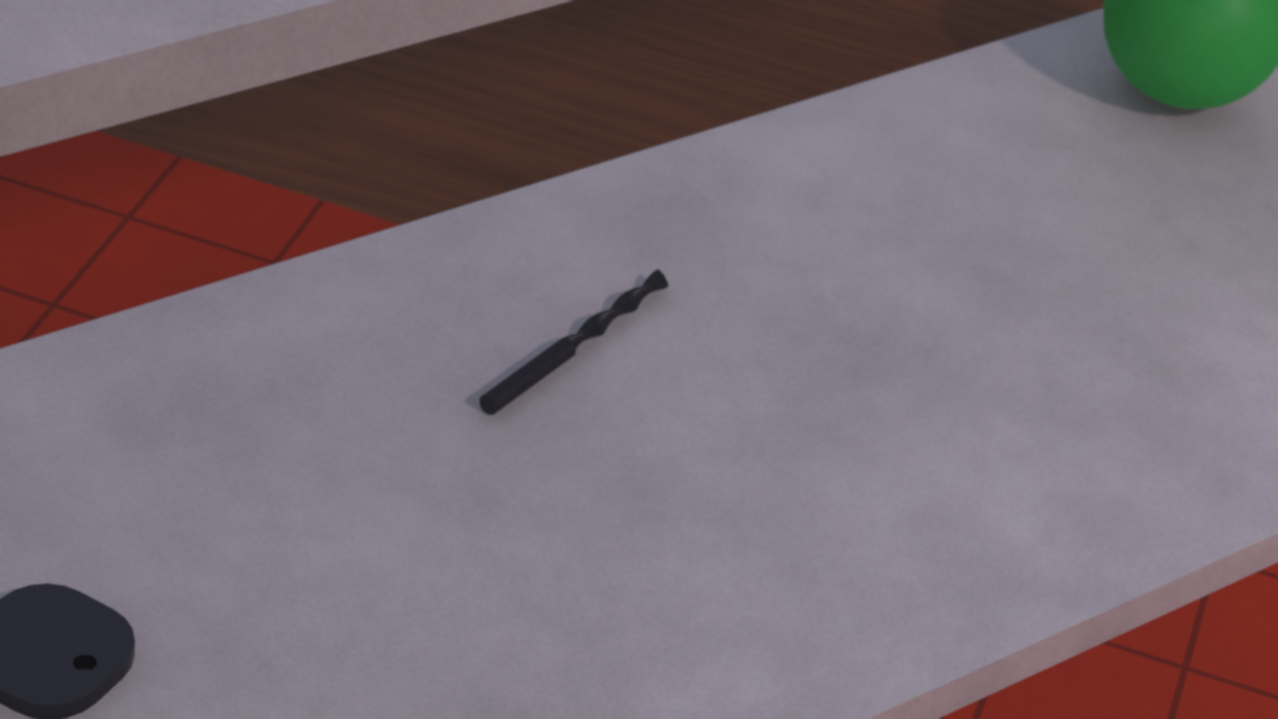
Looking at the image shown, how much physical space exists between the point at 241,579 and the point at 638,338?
0.106 meters

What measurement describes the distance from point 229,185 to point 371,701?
16.2cm

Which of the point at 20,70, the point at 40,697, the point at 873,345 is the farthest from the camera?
the point at 873,345

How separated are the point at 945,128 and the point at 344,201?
13.6cm

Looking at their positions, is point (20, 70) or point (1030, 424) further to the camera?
point (1030, 424)

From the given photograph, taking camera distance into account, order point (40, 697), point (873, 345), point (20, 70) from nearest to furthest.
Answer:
point (20, 70), point (40, 697), point (873, 345)

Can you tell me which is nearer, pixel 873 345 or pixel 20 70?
pixel 20 70

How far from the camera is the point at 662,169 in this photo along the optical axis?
633 mm

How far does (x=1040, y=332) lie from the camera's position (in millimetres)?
605

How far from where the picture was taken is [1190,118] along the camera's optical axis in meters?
0.675

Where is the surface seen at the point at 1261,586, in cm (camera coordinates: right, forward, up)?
(12.0, 56.6, -4.4)

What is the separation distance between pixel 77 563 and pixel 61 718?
37 millimetres

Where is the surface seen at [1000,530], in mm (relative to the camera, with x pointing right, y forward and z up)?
(68, 555, -32)

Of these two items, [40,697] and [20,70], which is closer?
[20,70]

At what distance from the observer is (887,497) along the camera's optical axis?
559 millimetres

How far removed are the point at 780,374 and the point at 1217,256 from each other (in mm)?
112

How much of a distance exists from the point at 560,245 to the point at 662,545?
91 mm

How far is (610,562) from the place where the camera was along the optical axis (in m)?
0.535

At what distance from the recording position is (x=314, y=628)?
1.683 feet

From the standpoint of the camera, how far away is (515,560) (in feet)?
1.747

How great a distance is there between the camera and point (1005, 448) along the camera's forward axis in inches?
22.62

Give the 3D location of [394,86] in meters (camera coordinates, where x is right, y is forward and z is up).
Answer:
(-0.055, 0.662, 0.061)

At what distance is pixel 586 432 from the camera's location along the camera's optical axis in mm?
563
